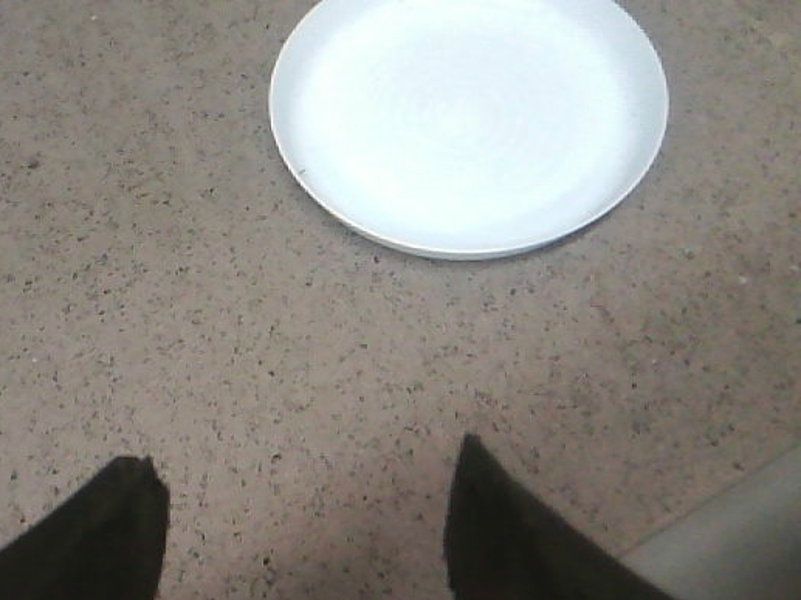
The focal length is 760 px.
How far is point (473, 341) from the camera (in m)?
0.32
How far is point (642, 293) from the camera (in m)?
0.33
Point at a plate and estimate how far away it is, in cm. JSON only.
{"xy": [467, 117], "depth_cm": 37.0}
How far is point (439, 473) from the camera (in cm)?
29.9
